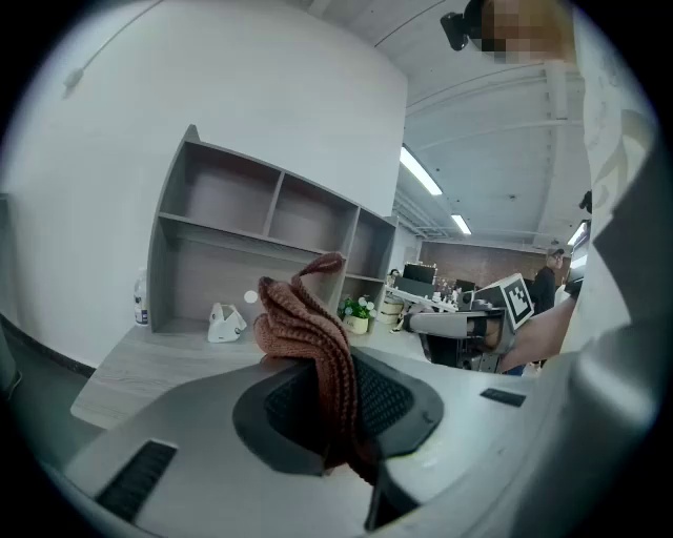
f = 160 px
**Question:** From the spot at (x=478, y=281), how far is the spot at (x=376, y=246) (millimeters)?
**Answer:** 4338mm.

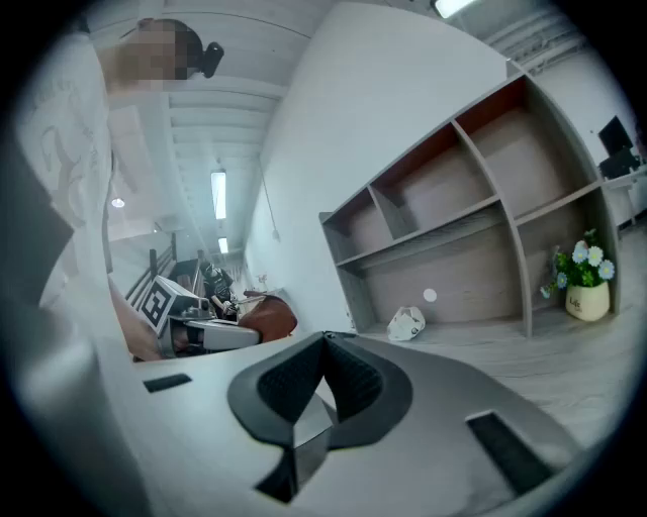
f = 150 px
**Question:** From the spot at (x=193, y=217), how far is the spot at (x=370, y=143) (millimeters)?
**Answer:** 3423mm.

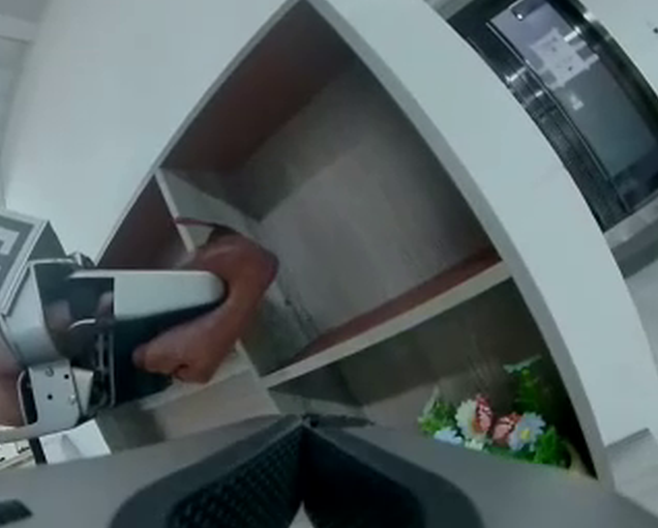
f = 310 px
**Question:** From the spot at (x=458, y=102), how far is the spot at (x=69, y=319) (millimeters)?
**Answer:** 398mm.

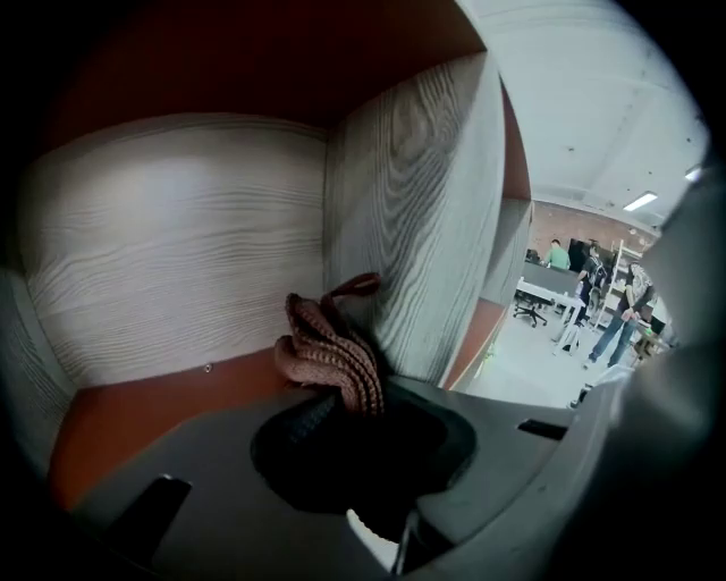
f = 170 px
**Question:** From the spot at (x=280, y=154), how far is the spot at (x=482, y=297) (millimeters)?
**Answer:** 399mm.

